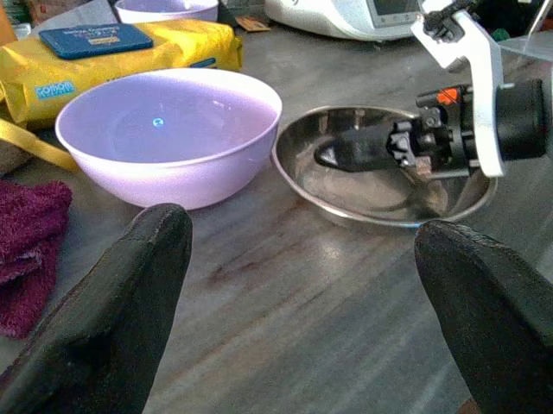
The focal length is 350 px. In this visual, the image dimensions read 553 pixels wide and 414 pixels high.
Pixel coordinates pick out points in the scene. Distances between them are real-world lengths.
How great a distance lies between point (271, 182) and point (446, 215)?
0.123 m

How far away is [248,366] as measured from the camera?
0.162 meters

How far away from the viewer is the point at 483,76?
0.650 feet

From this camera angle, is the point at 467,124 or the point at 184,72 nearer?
the point at 467,124

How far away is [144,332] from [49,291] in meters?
0.154

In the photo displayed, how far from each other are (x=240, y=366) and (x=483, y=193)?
0.176 meters

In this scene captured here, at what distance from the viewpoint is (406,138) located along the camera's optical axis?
8.71 inches

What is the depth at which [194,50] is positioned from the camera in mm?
358

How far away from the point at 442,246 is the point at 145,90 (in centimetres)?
25.9

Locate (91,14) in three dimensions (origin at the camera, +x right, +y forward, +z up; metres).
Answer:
(-0.239, 0.446, 0.247)

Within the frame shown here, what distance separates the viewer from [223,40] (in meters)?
0.371

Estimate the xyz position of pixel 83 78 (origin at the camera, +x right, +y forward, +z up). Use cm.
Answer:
(-16.7, 30.0, 11.0)

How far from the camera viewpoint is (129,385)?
0.064 metres

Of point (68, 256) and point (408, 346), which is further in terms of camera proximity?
point (68, 256)

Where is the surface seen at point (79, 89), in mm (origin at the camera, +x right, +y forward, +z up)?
(-169, 297, 100)

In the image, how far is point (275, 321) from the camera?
180 millimetres

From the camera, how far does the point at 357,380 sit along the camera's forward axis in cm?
15.8

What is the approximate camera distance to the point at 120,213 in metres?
0.241

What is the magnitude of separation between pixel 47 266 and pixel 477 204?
0.814 ft

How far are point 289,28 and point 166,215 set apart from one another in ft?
2.020

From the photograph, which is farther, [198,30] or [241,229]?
[198,30]

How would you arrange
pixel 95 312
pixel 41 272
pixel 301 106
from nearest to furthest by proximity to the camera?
pixel 95 312
pixel 41 272
pixel 301 106

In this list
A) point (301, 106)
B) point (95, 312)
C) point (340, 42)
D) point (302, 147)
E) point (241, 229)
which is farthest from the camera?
point (340, 42)
